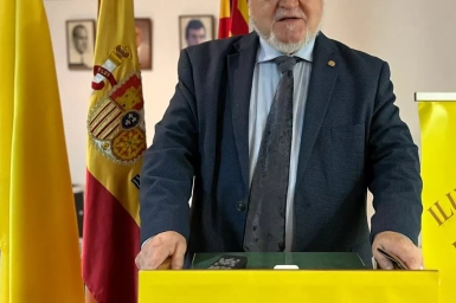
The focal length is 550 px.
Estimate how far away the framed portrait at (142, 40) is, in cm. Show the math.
Edge pixels: (143, 17), (145, 70)
True size ≈ 27.2 cm
Size in pixels = sqrt((145 - 143)^2 + (70 - 17)^2) = 53 px
Depth = focal length * true size / size in pixels = 550 * 27.2 / 53 = 282.3 cm
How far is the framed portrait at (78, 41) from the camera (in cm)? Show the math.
Edge pixels: (80, 19), (81, 70)
True size ≈ 27.2 cm
Size in pixels = sqrt((81 - 80)^2 + (70 - 19)^2) = 51 px
Depth = focal length * true size / size in pixels = 550 * 27.2 / 51 = 293.3 cm
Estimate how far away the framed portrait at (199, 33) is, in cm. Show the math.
Edge pixels: (179, 31), (215, 31)
True size ≈ 18.1 cm
Size in pixels = 215 - 179 = 36 px
Depth = focal length * true size / size in pixels = 550 * 18.1 / 36 = 276.5 cm
